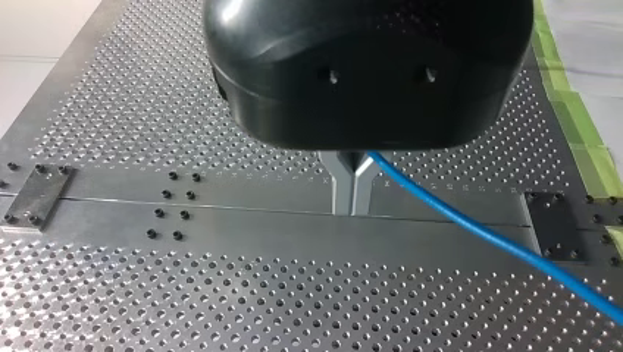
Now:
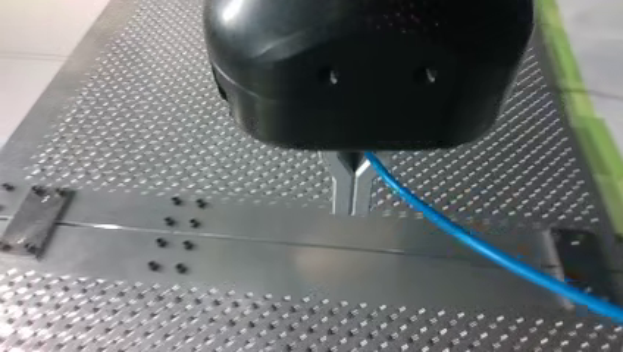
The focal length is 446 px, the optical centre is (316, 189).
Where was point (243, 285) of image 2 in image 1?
[236, 249]
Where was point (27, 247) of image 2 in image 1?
[32, 219]
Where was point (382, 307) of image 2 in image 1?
[365, 266]
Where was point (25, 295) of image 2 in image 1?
[32, 263]
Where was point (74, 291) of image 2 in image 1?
[78, 258]
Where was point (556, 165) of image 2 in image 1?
[531, 135]
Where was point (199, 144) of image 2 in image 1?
[194, 123]
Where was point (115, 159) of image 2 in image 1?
[114, 139]
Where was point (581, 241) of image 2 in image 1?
[551, 203]
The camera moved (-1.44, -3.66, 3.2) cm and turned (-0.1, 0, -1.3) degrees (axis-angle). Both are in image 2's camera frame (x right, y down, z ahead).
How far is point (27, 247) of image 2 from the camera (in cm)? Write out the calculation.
Same point in image 1: (32, 219)
Lens distortion: small
With the camera's turn undone = (32, 219) rotated by (0.1, 0, 1.3) degrees = (31, 212)
Parallax in y = 212 - 247 = -35 px
Pixels from centre = 212 - 189 = 23 px
Depth = (focal length * move down - pixels from centre * move ahead) / parallax = (446 * (-3.66) - 23 * 3.2) / (-35) = (-1632.36 - 73.6) / (-35) = -1705.96 / (-35) = 48.7 cm
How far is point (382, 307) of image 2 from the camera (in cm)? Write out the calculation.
Same point in image 1: (365, 266)
Lens distortion: small
With the camera's turn undone = (365, 266) rotated by (0.1, 0, 1.3) degrees = (363, 266)
Parallax in y = 266 - 307 = -41 px
Pixels from centre = 266 - 189 = 77 px
Depth = (focal length * move down - pixels from centre * move ahead) / parallax = (446 * (-3.66) - 77 * 3.2) / (-41) = (-1632.36 - 246.4) / (-41) = -1878.76 / (-41) = 45.8 cm
